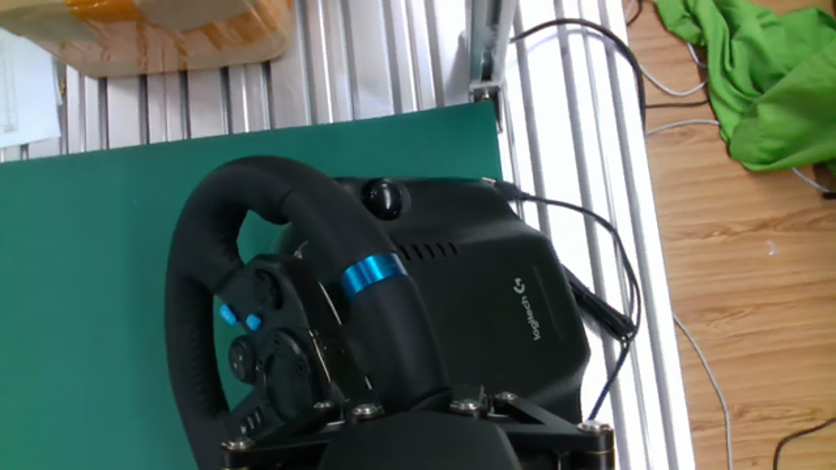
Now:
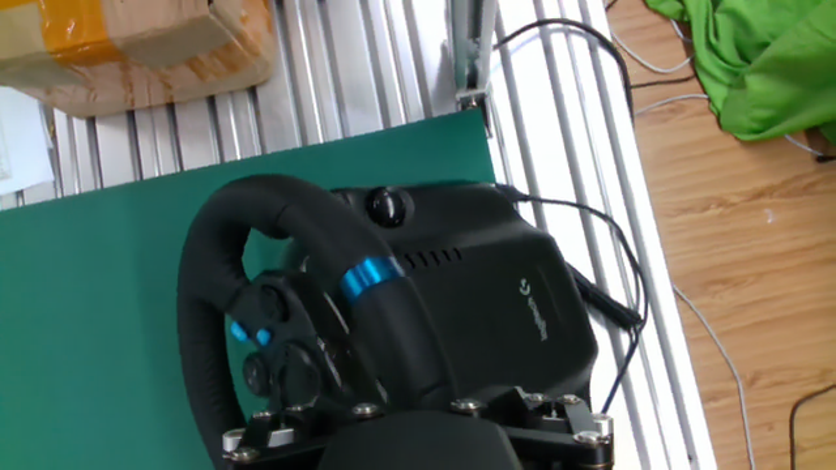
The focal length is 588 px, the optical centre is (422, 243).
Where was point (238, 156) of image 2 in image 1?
[246, 128]
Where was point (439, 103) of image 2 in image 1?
[452, 93]
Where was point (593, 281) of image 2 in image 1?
[591, 287]
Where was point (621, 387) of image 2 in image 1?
[609, 395]
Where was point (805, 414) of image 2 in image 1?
[791, 452]
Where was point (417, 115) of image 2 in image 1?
[429, 103]
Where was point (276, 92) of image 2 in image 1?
[289, 68]
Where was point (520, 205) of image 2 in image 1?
[525, 205]
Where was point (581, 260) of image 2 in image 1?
[582, 267]
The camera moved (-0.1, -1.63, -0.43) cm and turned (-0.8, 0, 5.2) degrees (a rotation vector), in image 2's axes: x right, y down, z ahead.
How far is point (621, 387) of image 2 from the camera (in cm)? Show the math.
Match in image 1: (609, 395)
Lens distortion: small
Without the rotation = (609, 395) rotated by (0.8, 0, -5.2) degrees = (621, 369)
Shift in y = 369 - 387 = -18 px
Pixels from centre = 369 - 243 = 126 px
Depth = (focal length · move down - pixels from centre · move ahead) / shift = (588 · (-1.63) - 126 · (-0.43)) / (-18) = (-958.44 - (-54.18)) / (-18) = -904.26 / (-18) = 50.2 cm
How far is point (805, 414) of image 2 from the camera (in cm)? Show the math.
Match in image 1: (791, 452)
Lens distortion: small
Without the rotation = (791, 452) rotated by (0.8, 0, -5.2) degrees = (806, 409)
Shift in y = 409 - 414 = -5 px, too small to triangulate
Estimated depth ≈ 130.1 cm
